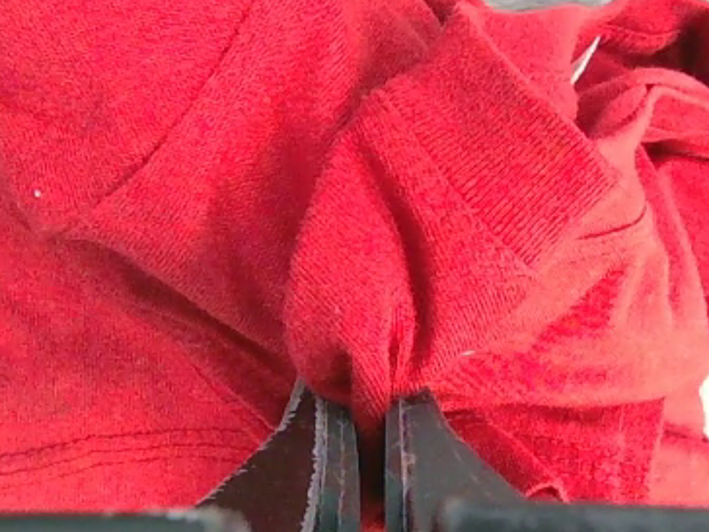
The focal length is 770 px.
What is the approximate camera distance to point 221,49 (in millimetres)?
147

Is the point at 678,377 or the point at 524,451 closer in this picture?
the point at 524,451

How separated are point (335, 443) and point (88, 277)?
8.8 cm

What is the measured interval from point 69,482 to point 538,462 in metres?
0.10

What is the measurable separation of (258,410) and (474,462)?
8.6 centimetres

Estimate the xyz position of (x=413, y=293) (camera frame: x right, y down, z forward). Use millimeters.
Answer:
(10, 5, 127)

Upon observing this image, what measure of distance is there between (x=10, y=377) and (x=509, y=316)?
0.11 m

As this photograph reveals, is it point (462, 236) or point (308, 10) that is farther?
point (308, 10)

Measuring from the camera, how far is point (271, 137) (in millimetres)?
150

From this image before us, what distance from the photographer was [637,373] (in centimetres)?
16.2

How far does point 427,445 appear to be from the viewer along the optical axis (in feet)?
0.32

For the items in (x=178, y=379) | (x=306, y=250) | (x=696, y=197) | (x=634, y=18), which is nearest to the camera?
(x=306, y=250)

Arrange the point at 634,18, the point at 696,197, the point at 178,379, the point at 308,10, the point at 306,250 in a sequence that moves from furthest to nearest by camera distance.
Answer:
the point at 696,197 > the point at 634,18 > the point at 178,379 > the point at 308,10 > the point at 306,250

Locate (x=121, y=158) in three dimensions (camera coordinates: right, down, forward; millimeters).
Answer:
(-43, -20, 145)

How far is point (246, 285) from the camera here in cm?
15.4

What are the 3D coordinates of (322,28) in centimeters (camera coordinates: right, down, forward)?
(-0.6, -4.6, 15.0)

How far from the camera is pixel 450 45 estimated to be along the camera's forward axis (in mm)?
132

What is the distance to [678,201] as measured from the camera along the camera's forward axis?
9.58 inches

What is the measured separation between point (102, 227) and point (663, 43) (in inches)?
6.85

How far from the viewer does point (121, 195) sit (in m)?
0.15

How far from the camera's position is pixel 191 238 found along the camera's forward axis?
15.0cm
